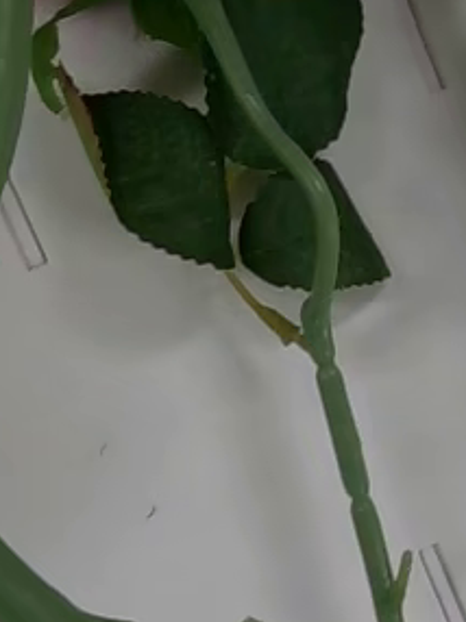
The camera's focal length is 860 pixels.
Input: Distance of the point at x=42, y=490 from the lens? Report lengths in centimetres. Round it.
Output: 20 cm
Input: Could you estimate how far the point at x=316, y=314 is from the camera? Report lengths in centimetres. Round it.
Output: 21 cm
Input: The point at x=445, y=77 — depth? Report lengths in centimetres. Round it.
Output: 22 cm
